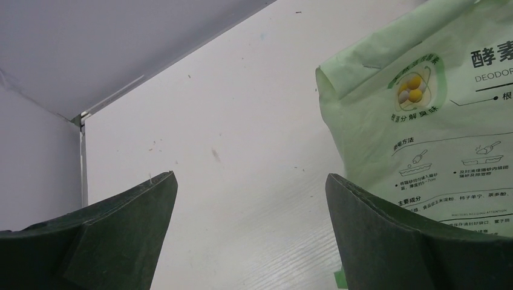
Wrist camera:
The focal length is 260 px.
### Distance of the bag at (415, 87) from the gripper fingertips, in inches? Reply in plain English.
From the fingertips, the distance to the bag at (415, 87) comes to 4.9 in.

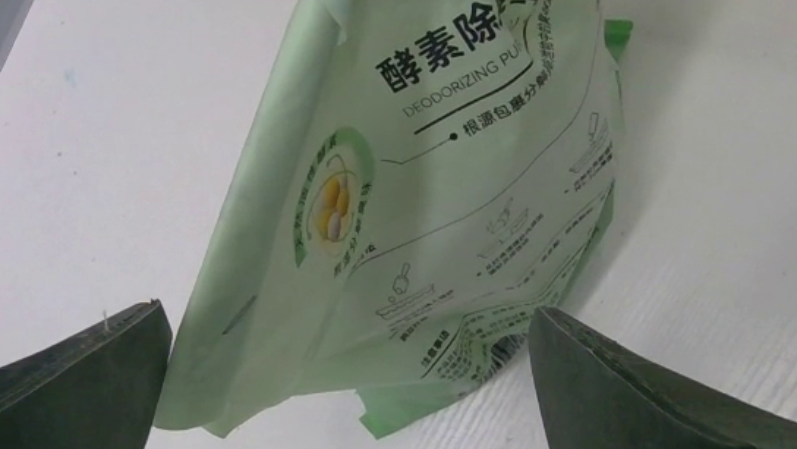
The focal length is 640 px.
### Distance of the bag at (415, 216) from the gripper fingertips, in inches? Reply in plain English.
From the fingertips, the distance to the bag at (415, 216) comes to 3.6 in.

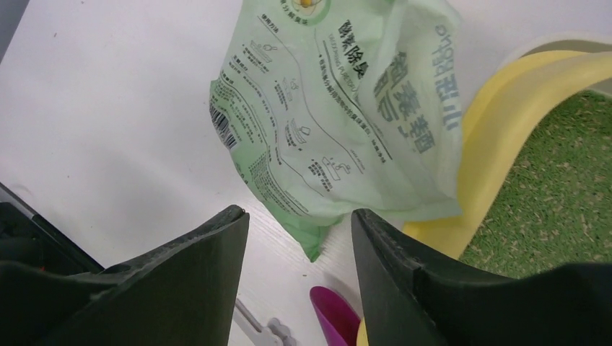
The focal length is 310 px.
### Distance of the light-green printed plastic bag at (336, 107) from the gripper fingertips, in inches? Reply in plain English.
From the fingertips, the distance to the light-green printed plastic bag at (336, 107) comes to 4.5 in.

